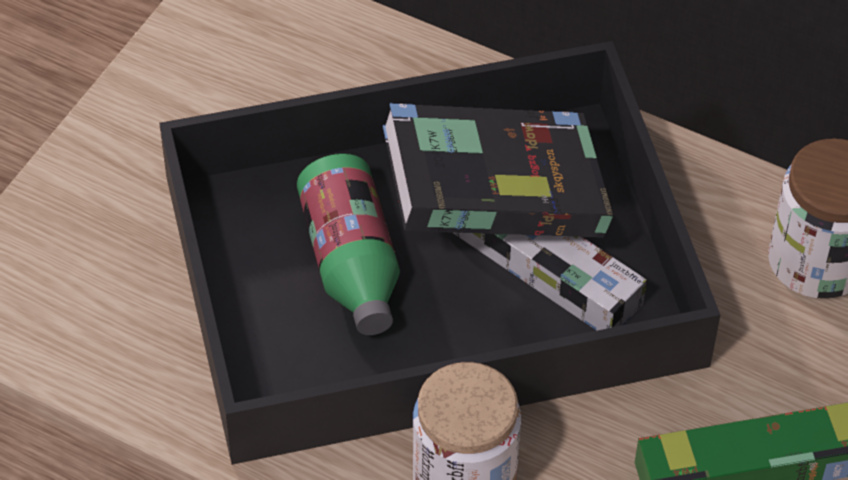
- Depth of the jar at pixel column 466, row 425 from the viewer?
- Estimated at 169 centimeters.
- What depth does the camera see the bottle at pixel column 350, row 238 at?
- Depth: 186 centimeters.
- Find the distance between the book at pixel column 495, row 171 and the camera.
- It's 185 centimeters away.
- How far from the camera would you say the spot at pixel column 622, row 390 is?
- The camera is 185 centimeters from the spot at pixel column 622, row 390.
